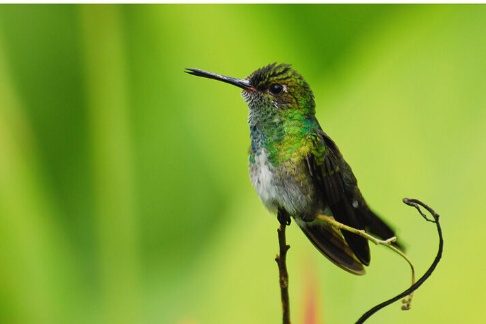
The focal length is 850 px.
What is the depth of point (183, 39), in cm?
39.8
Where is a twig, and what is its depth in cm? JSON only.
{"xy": [409, 290], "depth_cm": 27.6}
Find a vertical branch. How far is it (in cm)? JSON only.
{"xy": [284, 292], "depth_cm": 27.6}
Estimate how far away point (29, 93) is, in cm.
37.6
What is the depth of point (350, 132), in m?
0.375
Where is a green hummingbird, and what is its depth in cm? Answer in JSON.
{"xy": [302, 165], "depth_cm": 31.0}
